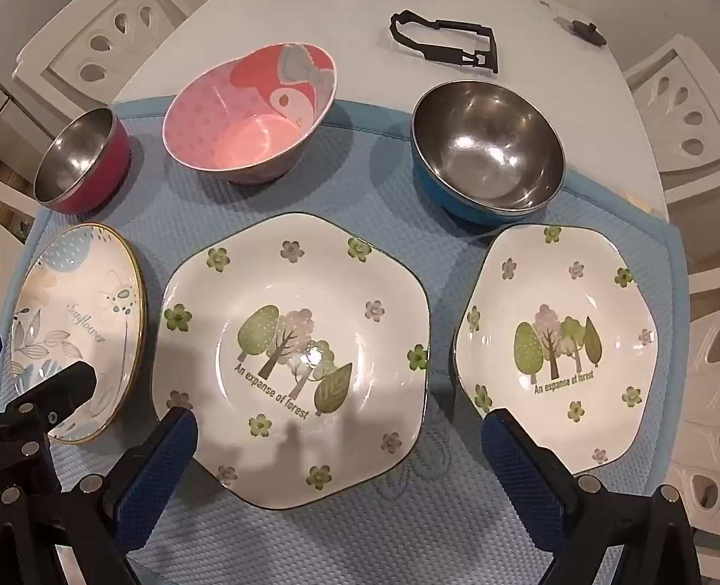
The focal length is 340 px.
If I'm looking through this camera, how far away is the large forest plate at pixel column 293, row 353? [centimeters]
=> 20.4 cm.
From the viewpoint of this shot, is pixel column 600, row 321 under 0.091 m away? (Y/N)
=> N.
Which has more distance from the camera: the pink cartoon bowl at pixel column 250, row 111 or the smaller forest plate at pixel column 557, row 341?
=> The pink cartoon bowl.
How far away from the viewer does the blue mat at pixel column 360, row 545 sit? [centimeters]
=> 17.7 cm.
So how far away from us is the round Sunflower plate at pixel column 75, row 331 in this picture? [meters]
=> 0.206 m.
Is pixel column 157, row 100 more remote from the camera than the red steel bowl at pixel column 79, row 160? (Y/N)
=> Y.
